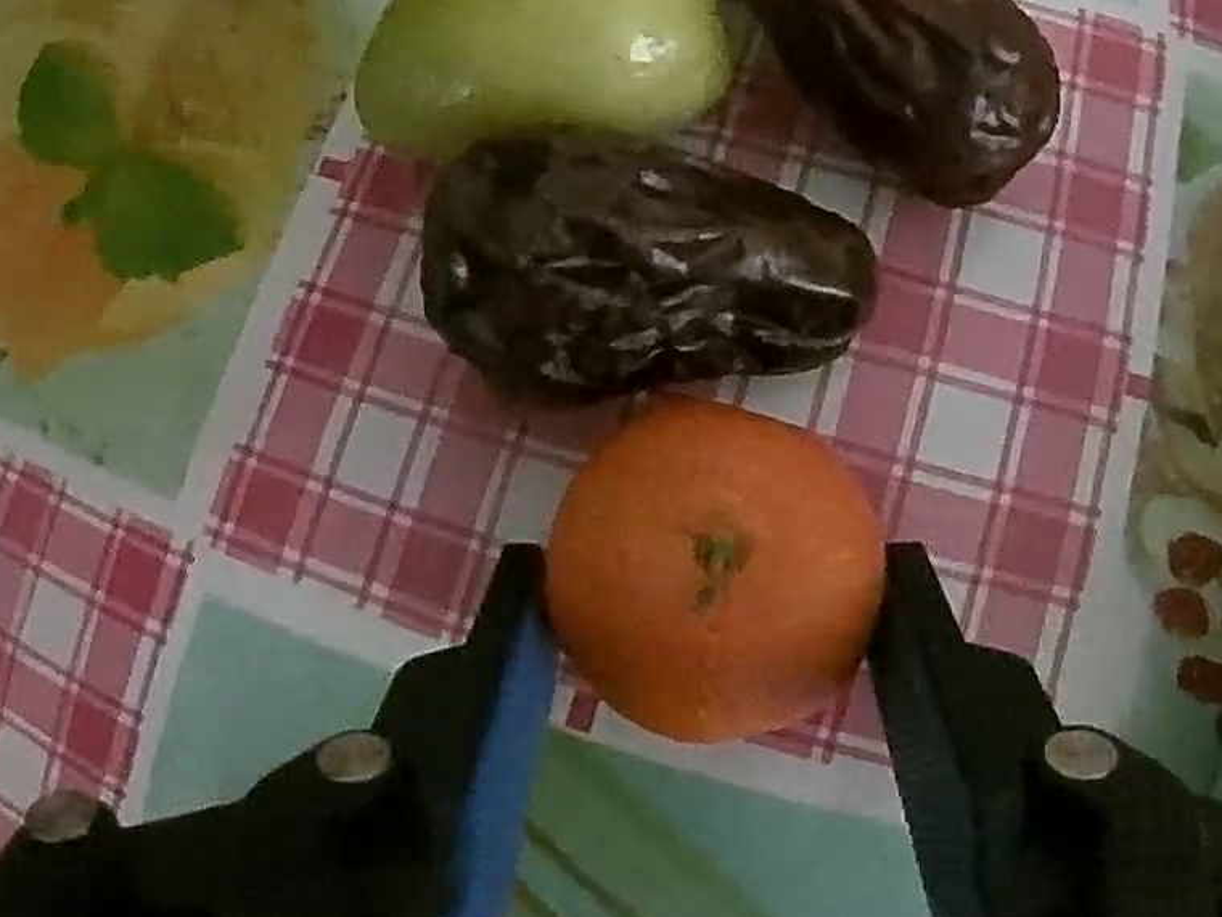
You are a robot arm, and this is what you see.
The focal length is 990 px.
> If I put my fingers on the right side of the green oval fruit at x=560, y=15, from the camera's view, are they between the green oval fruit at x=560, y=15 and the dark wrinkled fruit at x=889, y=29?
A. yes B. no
A. yes
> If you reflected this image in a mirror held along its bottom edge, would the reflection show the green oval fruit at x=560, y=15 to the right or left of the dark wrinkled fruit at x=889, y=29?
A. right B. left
B. left
